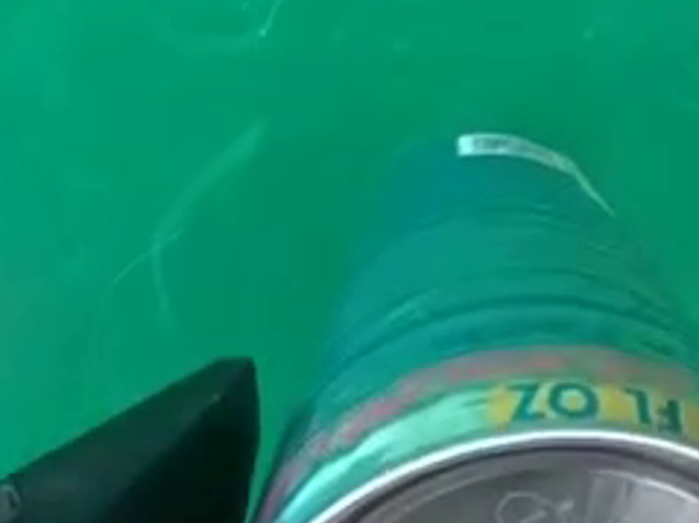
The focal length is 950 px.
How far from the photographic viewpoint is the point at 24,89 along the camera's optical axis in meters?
0.205

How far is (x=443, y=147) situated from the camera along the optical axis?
19.7 cm

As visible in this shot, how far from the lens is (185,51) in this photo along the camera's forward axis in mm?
199

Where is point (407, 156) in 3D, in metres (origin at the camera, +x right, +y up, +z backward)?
(0.013, 0.022, -0.199)

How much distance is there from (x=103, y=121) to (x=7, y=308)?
4.8 centimetres

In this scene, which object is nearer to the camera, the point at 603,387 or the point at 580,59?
the point at 603,387

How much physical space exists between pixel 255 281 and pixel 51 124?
0.174ft

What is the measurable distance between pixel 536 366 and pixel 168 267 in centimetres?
13.9

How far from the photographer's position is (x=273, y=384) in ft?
0.712

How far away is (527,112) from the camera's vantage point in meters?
0.194

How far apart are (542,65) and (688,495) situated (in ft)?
0.424

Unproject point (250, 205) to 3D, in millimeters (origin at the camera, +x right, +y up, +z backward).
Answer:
(-20, 12, -206)

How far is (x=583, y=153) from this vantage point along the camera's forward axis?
0.641 ft

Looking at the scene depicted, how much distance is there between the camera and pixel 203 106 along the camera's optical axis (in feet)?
0.661

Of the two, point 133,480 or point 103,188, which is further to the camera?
point 103,188

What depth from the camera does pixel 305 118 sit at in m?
0.200
